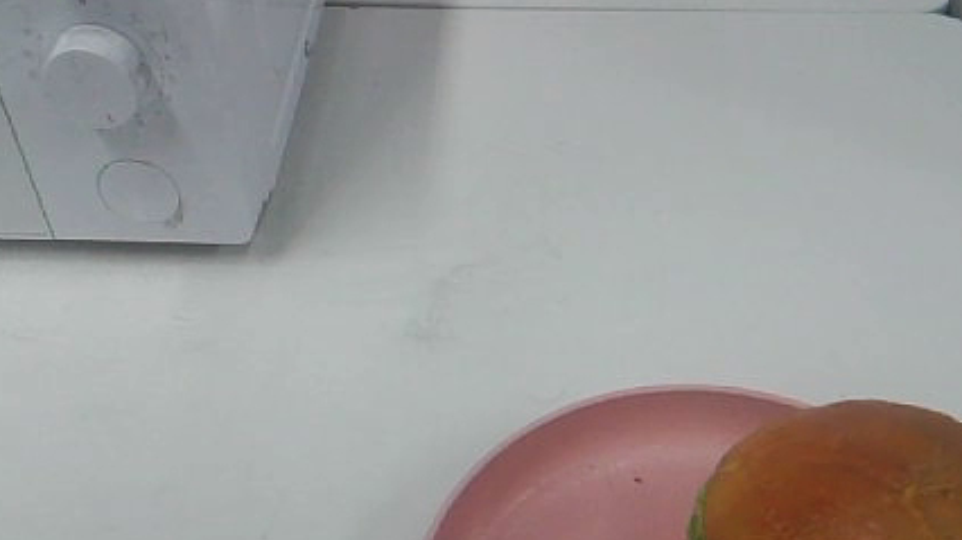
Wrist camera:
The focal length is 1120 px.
- Should the photographer's focus distance for the round button at (x=136, y=186) be set nearer or farther compared with that for the burger at (x=879, y=511)?
= farther
- If the burger at (x=879, y=511) and the round button at (x=136, y=186) were towed in a line straight toward the camera, would the round button at (x=136, y=186) be in front?
= no
- Asked to hand over the right-hand one of the two as seen in the picture, which would you give, the burger at (x=879, y=511) or the round button at (x=136, y=186)?
= the burger
- Moving a pointer rightward across the image, is the round button at (x=136, y=186) reached after the burger at (x=879, y=511)?
= no
- Scanning the photo from top to bottom, do you reach the burger at (x=879, y=511) before the round button at (x=136, y=186)?
= no
